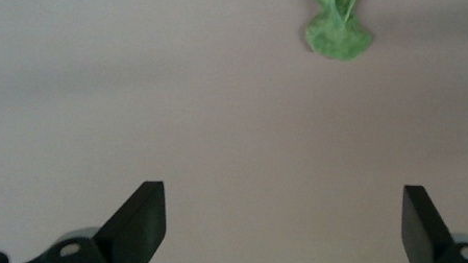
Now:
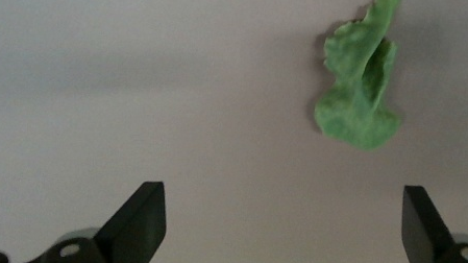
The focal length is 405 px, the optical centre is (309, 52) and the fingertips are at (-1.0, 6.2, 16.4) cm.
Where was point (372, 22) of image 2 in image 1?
out of view
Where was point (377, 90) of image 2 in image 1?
[348, 7]
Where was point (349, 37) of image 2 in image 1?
out of view
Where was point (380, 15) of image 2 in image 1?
out of view
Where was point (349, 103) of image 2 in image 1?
[327, 19]
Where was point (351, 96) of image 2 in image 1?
[329, 13]
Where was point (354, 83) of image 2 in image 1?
[329, 1]
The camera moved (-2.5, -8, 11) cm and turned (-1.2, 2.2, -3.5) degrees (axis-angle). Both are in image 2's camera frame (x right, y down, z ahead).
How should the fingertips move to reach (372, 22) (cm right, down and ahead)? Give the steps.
Match in image 1: out of view, so can't triangulate
Estimated depth: about 30.6 cm
Right of the camera = (x - centre x) * depth / focal length = (372 - 309) * 30.6 / 405 = 4.8 cm
Down from the camera = (y - centre y) * depth / focal length = (22 - 52) * 30.6 / 405 = -2.3 cm
Offset = (right, down, depth) - fingertips = (4.8, -2.3, 30.6) - (-1.0, 6.2, 16.4) = (5.8, -8.5, 14.2) cm
Between the fingers? no
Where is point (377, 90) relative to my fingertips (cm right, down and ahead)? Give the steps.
Match in image 1: (348, 7)
Lens distortion: small
Corrected for the turn = (348, 7) rotated by (1.2, -2.2, 3.5) degrees = (335, 1)
Shift in y = 1 - 90 = -89 px
Pixels from centre = 1 - 52 = -51 px
Depth = (focal length * move down - pixels from centre * move ahead) / shift = (405 * (-8) - (-51) * 11) / (-89) = (-3240 - (-561)) / (-89) = -2679 / (-89) = 30.1 cm
Right of the camera = (x - centre x) * depth / focal length = (377 - 309) * 30.1 / 405 = 5.1 cm
Down from the camera = (y - centre y) * depth / focal length = (90 - 52) * 30.1 / 405 = 2.8 cm
Offset = (right, down, depth) - fingertips = (5.1, 2.8, 30.1) - (-1.0, 6.2, 16.4) = (6.1, -3.4, 13.7) cm
Between the fingers? no
